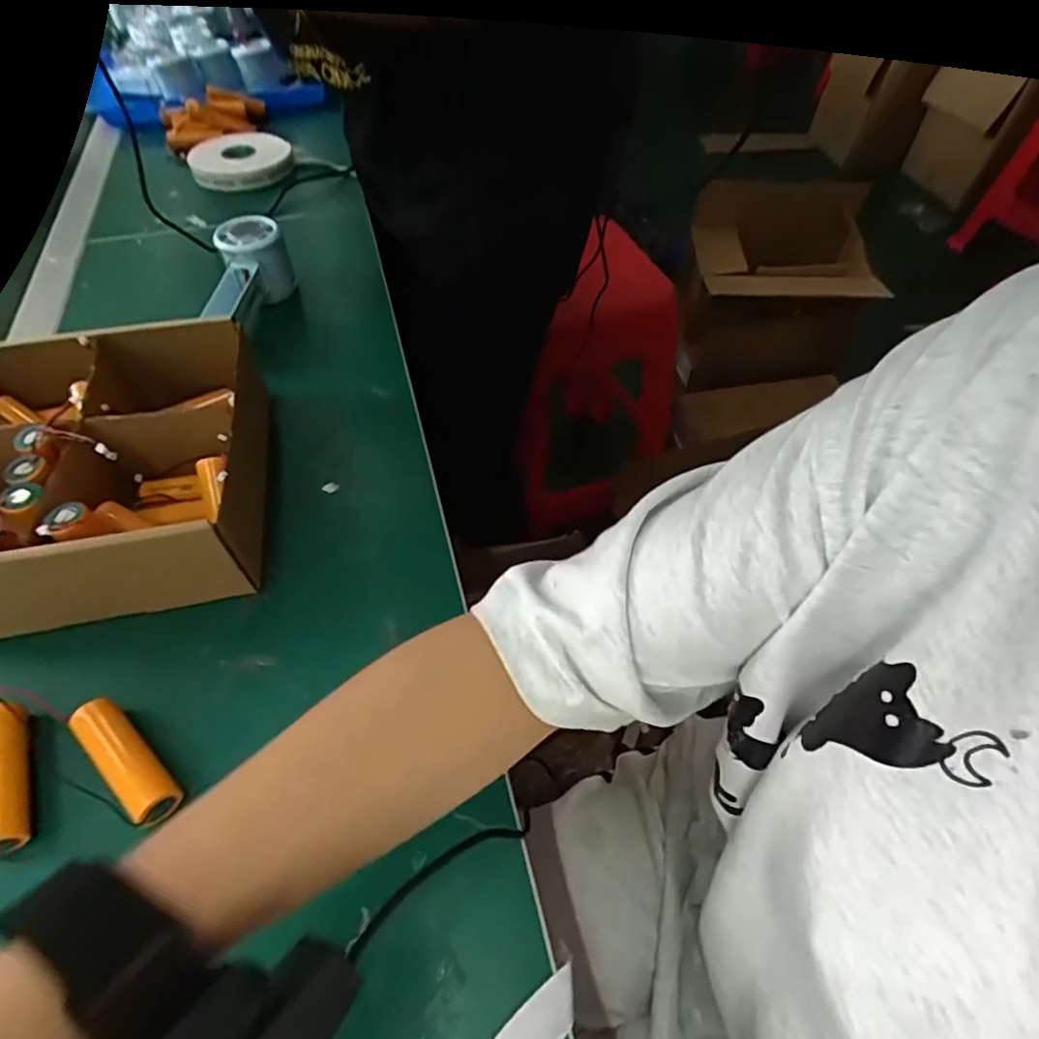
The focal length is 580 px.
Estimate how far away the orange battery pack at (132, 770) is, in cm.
30.0
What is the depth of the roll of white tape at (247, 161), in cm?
72.7
